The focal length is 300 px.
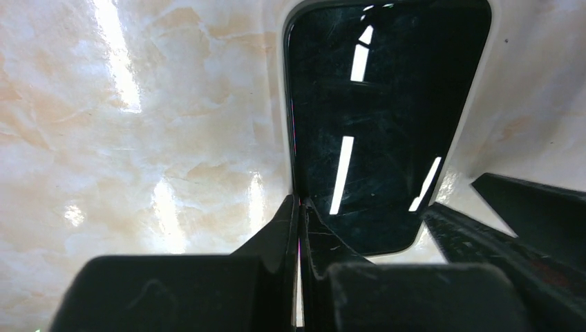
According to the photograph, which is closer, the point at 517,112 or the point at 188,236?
the point at 517,112

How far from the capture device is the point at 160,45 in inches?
4.33

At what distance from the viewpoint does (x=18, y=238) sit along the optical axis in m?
0.17

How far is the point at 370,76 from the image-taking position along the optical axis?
12.2 centimetres

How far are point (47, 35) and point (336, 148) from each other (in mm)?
120

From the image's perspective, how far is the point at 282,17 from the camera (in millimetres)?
108

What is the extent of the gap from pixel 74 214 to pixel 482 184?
22.2cm

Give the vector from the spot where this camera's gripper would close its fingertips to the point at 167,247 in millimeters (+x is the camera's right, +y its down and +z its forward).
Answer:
(-81, 31, 35)

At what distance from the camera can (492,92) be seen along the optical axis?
13.4cm

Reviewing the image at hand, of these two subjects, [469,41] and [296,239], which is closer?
[296,239]

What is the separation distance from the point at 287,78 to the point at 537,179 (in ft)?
0.52

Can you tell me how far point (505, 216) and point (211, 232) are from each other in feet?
0.53

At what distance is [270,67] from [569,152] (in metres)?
0.17

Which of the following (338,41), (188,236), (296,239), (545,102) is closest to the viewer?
(296,239)

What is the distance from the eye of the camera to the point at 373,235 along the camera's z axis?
181 millimetres

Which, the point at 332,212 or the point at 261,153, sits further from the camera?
the point at 332,212

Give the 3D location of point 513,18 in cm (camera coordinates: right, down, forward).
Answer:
(8.3, -5.7, 11.4)

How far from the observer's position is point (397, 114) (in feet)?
0.44

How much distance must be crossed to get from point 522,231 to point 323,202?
10.0 centimetres

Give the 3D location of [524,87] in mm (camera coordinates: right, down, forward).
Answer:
(103, -36, 134)

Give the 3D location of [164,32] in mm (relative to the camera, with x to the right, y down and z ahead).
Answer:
(-49, -48, 108)

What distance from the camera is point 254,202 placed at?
0.17m

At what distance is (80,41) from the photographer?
0.11m

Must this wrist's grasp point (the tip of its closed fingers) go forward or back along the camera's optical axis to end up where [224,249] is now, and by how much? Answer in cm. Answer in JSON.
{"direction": "forward", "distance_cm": 4.0}

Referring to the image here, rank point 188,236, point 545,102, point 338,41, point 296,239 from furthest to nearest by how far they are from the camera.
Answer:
point 188,236 → point 545,102 → point 338,41 → point 296,239

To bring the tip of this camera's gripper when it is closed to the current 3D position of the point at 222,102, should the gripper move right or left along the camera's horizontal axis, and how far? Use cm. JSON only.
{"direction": "left", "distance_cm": 3.2}

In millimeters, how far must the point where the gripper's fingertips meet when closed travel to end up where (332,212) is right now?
26
